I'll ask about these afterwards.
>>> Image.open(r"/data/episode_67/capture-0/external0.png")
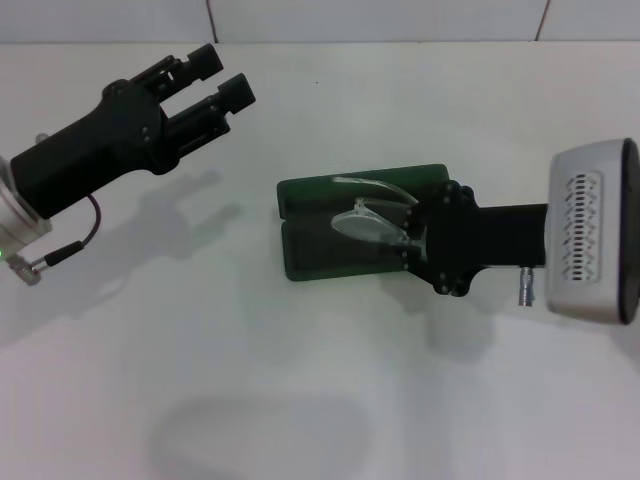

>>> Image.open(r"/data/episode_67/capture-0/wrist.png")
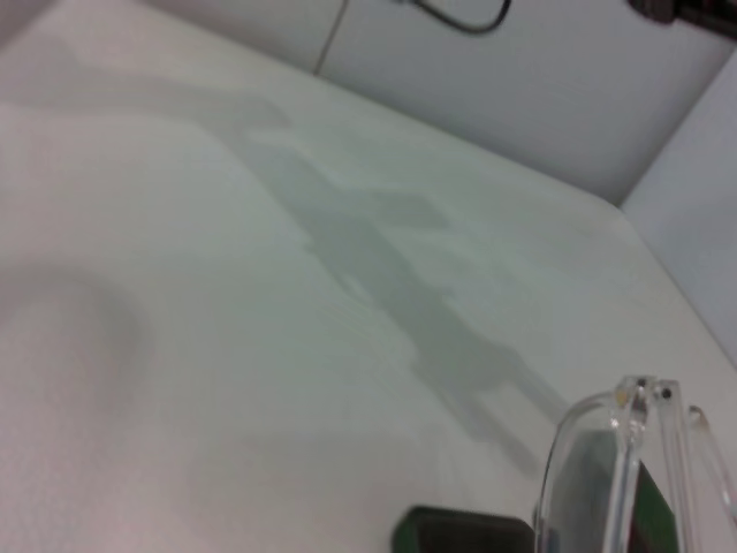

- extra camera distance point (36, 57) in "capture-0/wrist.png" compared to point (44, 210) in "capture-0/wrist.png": 12 centimetres
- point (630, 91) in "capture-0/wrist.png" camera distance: 73 centimetres
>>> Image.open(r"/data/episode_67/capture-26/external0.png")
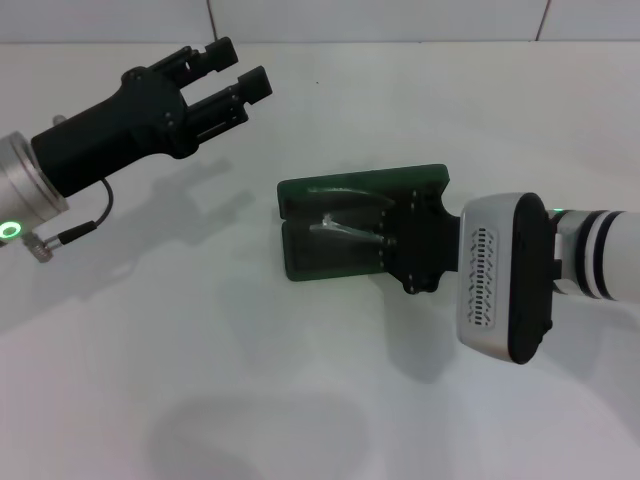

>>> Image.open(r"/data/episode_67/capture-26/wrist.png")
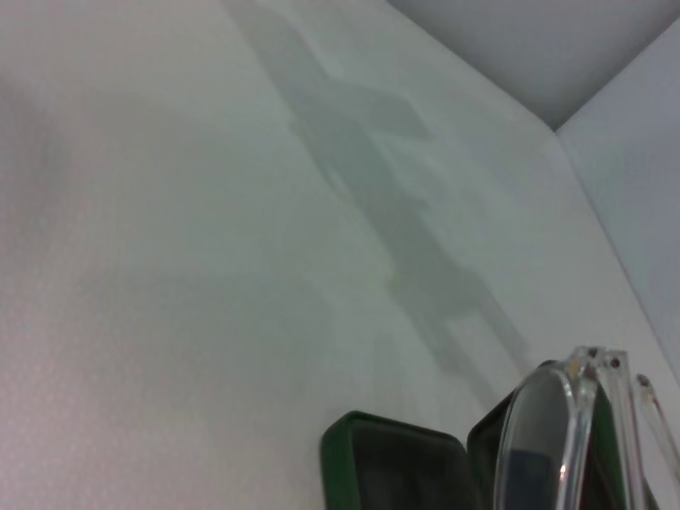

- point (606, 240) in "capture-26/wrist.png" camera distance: 63 centimetres
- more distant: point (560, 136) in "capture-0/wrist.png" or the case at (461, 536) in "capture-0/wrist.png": Point (560, 136) in "capture-0/wrist.png"
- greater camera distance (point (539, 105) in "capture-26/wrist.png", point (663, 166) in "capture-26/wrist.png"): Point (539, 105) in "capture-26/wrist.png"
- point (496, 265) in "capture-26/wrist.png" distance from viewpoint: 44 centimetres
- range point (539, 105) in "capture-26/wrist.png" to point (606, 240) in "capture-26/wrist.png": 20 centimetres
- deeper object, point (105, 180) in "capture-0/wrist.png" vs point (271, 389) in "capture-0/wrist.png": Point (105, 180) in "capture-0/wrist.png"
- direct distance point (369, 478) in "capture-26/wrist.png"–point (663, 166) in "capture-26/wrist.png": 51 centimetres
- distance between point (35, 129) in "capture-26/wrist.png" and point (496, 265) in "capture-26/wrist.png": 30 centimetres
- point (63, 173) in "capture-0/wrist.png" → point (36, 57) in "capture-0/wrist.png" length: 14 centimetres
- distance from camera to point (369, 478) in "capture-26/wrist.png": 23 centimetres
